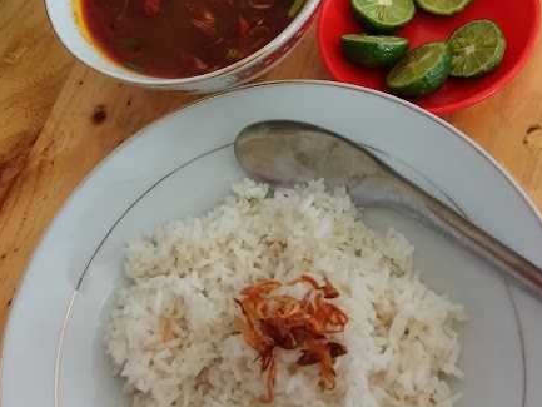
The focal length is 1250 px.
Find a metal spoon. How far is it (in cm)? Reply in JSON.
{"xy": [379, 188], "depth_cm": 54.1}
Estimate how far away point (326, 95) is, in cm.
55.2
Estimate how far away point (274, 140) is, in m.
0.552
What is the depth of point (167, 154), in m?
0.559
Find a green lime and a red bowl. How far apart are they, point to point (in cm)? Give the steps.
Green lime: pixel (373, 49), depth: about 57.0 cm
Red bowl: pixel (491, 4), depth: about 59.4 cm
Gap across the image: about 6.2 cm
Depth gap = 59.4 - 57.0 = 2.4 cm
Straight-line distance = sqrt(gap across the image^2 + depth gap^2) = sqrt(6.2^2 + 2.4^2) = 6.6 cm
